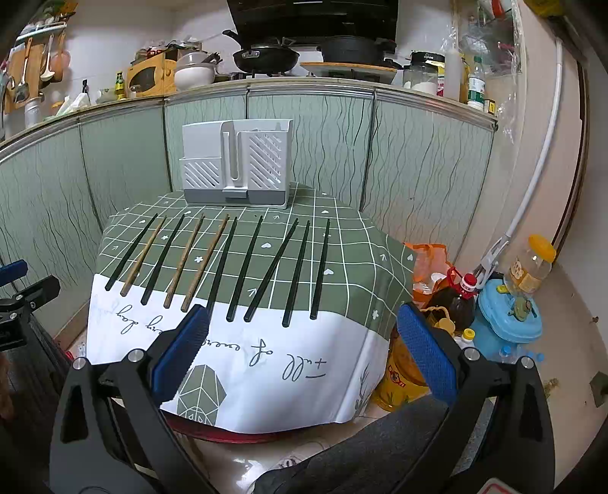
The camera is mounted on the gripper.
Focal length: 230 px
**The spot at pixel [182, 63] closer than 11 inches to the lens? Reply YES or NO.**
NO

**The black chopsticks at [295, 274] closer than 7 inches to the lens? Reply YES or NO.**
NO

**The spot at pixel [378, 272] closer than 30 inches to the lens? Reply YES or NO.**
YES

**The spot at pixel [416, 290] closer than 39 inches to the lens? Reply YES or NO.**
YES

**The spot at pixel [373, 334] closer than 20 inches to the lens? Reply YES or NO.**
YES

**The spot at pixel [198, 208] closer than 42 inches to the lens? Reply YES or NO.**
YES

